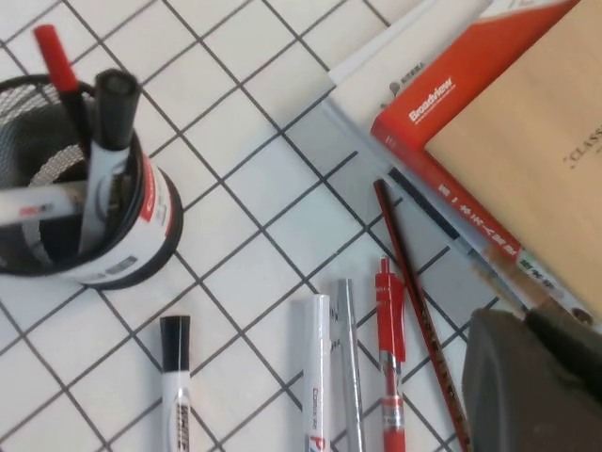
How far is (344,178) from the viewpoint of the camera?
0.341m

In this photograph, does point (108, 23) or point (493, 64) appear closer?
point (493, 64)

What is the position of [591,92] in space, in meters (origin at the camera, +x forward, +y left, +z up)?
(0.274, -0.141, 0.068)

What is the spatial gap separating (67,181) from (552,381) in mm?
269

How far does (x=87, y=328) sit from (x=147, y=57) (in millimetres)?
170

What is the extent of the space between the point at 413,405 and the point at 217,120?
20.3cm

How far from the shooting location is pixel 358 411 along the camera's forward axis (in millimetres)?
309

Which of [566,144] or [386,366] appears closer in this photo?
[566,144]

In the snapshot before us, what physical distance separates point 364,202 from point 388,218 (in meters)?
0.018

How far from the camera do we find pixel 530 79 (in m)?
0.277

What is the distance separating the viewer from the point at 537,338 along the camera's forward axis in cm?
9.7

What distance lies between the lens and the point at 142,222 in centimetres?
26.8

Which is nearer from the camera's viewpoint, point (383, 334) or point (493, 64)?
point (493, 64)

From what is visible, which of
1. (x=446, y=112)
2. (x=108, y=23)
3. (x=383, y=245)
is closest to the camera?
(x=446, y=112)

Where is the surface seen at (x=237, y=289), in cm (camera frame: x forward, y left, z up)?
(33.1, 3.4, -3.2)

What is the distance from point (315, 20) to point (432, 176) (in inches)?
5.58

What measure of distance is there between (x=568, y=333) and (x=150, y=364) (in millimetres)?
266

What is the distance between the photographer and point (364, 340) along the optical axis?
0.324m

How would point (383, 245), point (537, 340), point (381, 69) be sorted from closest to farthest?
point (537, 340) → point (381, 69) → point (383, 245)

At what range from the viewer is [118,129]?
217 millimetres

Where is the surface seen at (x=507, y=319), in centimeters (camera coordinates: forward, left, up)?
(10.6, -3.9, -1.6)

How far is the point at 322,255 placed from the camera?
33.3 cm

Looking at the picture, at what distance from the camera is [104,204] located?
25.1 cm
